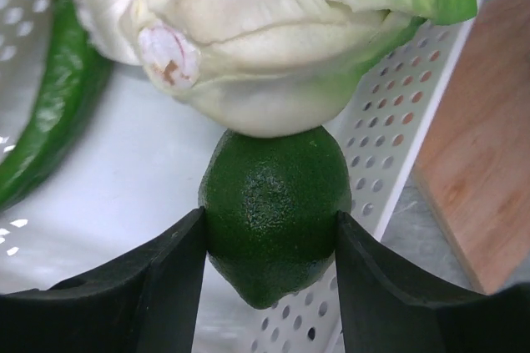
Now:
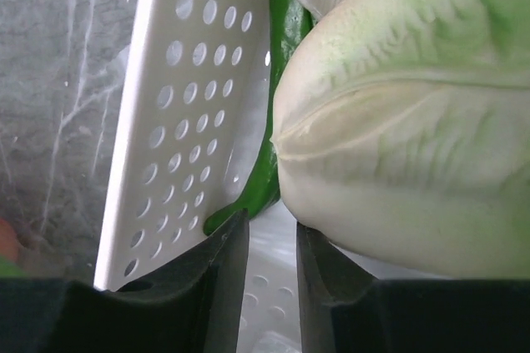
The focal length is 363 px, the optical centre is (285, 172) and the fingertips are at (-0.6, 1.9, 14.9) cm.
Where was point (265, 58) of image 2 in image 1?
[34, 71]
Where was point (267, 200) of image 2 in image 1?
[9, 197]
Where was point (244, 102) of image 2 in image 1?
[2, 104]
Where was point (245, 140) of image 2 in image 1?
out of view
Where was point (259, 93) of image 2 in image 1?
[16, 96]
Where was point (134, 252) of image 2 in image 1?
out of view
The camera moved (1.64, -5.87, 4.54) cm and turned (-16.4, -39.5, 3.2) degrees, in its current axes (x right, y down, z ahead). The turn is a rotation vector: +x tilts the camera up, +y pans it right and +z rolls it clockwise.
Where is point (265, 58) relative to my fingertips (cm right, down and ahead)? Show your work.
Same point in image 1: (34, 71)
Lens distortion: small
With the camera's turn undone = (34, 71) rotated by (16.4, 39.5, -3.2) degrees = (300, -17)
Parallax in y = -17 - 58 = -75 px
Pixels from centre = -17 - 172 = -189 px
Depth = (focal length * move down - pixels from centre * move ahead) / parallax = (363 * (-5.87) - (-189) * 4.54) / (-75) = (-2130.81 - (-858.06)) / (-75) = -1272.75 / (-75) = 17.0 cm
Right of the camera = (x - centre x) * depth / focal length = (265 - 285) * 17.0 / 363 = -0.9 cm
Down from the camera = (y - centre y) * depth / focal length = (58 - 172) * 17.0 / 363 = -5.3 cm
From the fingertips = (right, down, depth) - fingertips = (-0.9, -5.3, 17.0) - (-0.6, 1.9, 14.9) = (-0.3, -7.2, 2.1) cm
Between the fingers? no
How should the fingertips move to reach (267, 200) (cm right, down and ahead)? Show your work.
Same point in image 1: (9, 197)
Lens distortion: small
With the camera's turn undone = (9, 197) rotated by (16.4, 39.5, -3.2) degrees = (297, 100)
Parallax in y = 100 - 200 = -100 px
Pixels from centre = 100 - 172 = -72 px
Depth = (focal length * move down - pixels from centre * move ahead) / parallax = (363 * (-5.87) - (-72) * 4.54) / (-100) = (-2130.81 - (-326.88)) / (-100) = -1803.93 / (-100) = 18.0 cm
Right of the camera = (x - centre x) * depth / focal length = (267 - 285) * 18.0 / 363 = -0.9 cm
Down from the camera = (y - centre y) * depth / focal length = (200 - 172) * 18.0 / 363 = 1.4 cm
From the fingertips = (right, down, depth) - fingertips = (-0.9, 1.4, 18.0) - (-0.6, 1.9, 14.9) = (-0.3, -0.5, 3.1) cm
Between the fingers? no
